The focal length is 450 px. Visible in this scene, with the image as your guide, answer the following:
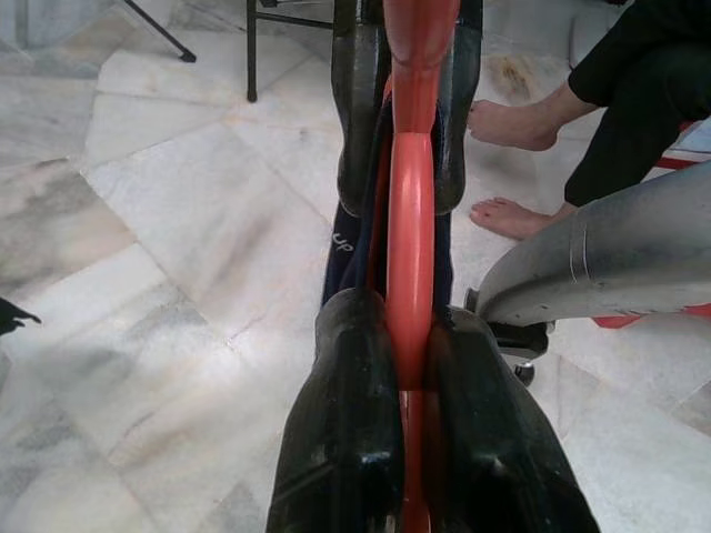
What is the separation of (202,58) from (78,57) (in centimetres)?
30.0

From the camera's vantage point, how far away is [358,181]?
0.11 m

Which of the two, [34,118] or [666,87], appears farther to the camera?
[34,118]

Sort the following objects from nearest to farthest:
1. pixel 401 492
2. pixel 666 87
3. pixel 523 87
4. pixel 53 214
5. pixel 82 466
pixel 401 492 → pixel 666 87 → pixel 82 466 → pixel 53 214 → pixel 523 87

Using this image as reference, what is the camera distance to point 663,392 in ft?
2.70

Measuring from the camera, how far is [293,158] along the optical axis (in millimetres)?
1028

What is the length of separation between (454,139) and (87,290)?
943 millimetres

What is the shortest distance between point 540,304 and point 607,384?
1.787 ft

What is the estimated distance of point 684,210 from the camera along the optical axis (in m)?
0.29

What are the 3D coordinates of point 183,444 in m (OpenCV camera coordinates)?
(-0.300, 0.309, 0.766)

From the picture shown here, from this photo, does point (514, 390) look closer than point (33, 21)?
Yes

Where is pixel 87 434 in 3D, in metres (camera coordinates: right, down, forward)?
(-0.464, 0.290, 0.762)

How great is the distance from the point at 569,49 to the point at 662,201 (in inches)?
42.85

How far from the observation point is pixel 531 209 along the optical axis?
0.98 metres

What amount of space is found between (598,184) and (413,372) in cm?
74.9

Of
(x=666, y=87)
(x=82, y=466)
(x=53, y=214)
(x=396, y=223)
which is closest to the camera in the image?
(x=396, y=223)

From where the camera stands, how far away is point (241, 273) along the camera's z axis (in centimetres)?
90.3

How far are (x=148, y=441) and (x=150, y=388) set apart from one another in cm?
9.1

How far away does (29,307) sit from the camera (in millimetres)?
851

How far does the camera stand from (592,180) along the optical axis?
0.72 meters

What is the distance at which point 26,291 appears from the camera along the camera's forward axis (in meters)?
0.86

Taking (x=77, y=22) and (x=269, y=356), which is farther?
(x=77, y=22)

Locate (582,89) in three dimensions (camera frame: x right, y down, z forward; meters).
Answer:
(0.359, -0.282, 0.714)
